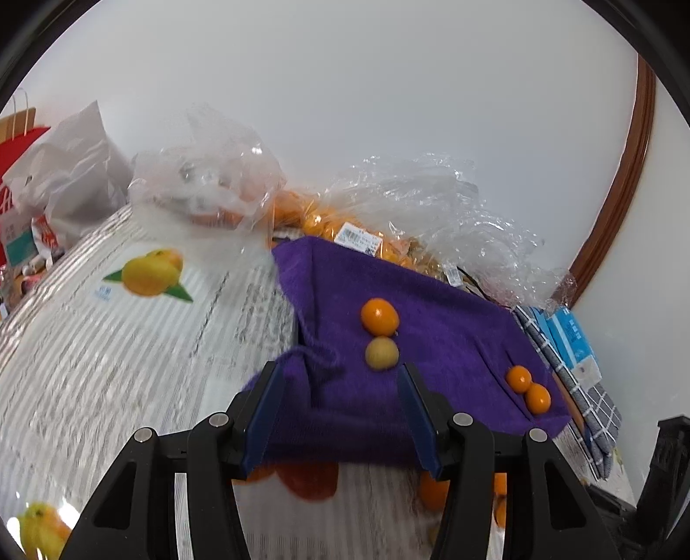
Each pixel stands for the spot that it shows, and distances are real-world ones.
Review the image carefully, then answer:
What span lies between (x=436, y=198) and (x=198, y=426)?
0.45 metres

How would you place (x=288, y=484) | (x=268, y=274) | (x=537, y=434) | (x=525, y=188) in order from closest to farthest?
1. (x=537, y=434)
2. (x=288, y=484)
3. (x=268, y=274)
4. (x=525, y=188)

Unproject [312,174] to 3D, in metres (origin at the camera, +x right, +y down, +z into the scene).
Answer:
(-0.049, -0.166, 0.394)

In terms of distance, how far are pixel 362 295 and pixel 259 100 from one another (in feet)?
1.10

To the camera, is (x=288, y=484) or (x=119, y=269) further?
(x=119, y=269)

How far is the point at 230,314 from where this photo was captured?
0.20 metres

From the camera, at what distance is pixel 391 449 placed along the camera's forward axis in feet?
0.43

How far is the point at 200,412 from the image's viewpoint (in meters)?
0.12

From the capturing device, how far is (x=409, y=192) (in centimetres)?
41.1

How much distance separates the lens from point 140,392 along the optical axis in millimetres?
113

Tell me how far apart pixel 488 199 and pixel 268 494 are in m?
0.55

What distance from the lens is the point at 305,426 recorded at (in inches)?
4.50

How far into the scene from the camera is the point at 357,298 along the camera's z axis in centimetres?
27.5

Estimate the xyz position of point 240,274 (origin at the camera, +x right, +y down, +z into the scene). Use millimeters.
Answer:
(-98, -6, 240)

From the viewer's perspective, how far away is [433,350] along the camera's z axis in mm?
258

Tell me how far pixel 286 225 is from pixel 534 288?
55.7 cm

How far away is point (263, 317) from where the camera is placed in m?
0.21

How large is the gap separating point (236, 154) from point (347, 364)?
19.4cm

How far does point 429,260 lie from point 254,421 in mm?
359

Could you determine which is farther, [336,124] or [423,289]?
[336,124]

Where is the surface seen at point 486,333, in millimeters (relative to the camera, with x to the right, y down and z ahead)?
(191, 69, 321)

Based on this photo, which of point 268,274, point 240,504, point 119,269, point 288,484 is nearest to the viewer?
point 240,504

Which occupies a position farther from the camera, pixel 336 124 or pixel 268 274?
pixel 336 124
